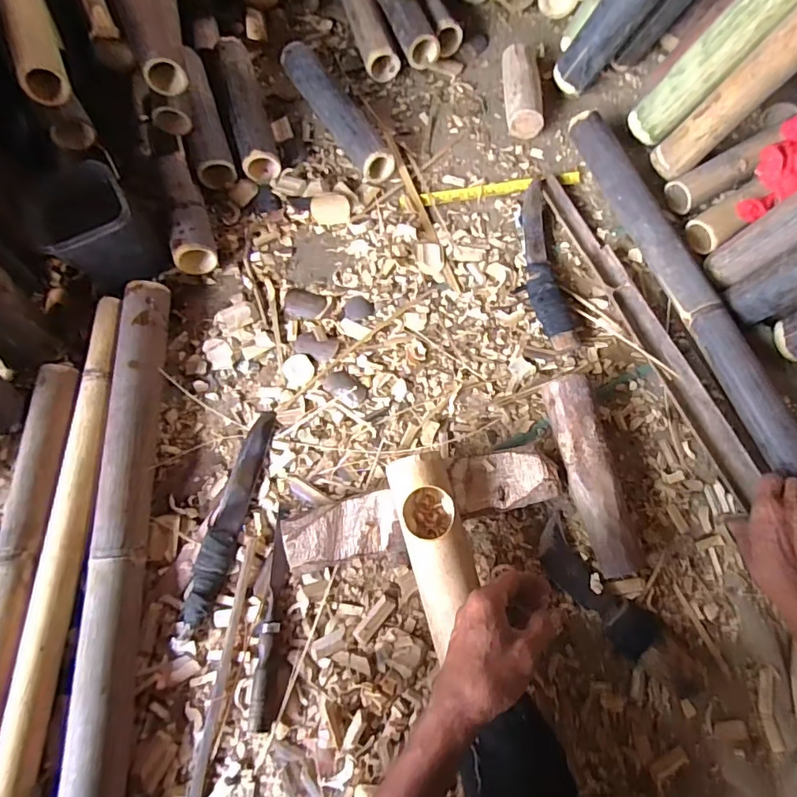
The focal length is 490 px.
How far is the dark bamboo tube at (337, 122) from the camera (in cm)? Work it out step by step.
Endpoints: (286, 45), (387, 179)
Actual size ~ 27.3 cm
Size in the image = sqrt((387 - 286)**2 + (179 - 45)**2) = 168 px
Distance = focal length * actual size / size in the image = 490 * 27.3 / 168 = 79.6 cm
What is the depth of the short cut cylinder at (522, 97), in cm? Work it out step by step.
Endpoints: (517, 43), (527, 140)
Actual size ~ 16.4 cm
Size in the image = sqrt((527 - 517)**2 + (140 - 43)**2) = 98 px
Distance = focal length * actual size / size in the image = 490 * 16.4 / 98 = 82.0 cm
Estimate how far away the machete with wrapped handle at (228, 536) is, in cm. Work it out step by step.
Endpoints: (265, 412), (188, 639)
Actual size ~ 29.2 cm
Size in the image = sqrt((265 - 188)**2 + (639 - 412)**2) = 240 px
Distance = focal length * actual size / size in the image = 490 * 29.2 / 240 = 59.6 cm
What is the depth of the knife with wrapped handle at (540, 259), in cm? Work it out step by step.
Endpoints: (528, 186), (569, 352)
Actual size ~ 25.7 cm
Size in the image = sqrt((569 - 528)**2 + (352 - 186)**2) = 171 px
Distance = focal length * actual size / size in the image = 490 * 25.7 / 171 = 73.6 cm
